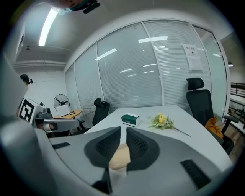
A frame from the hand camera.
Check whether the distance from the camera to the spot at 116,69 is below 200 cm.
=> Yes
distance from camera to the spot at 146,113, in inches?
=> 27.1 in
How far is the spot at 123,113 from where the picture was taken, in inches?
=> 31.4 in
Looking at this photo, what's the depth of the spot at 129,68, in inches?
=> 34.8 in
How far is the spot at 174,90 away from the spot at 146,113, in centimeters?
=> 57.1 cm
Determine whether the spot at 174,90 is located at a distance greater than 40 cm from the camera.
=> Yes
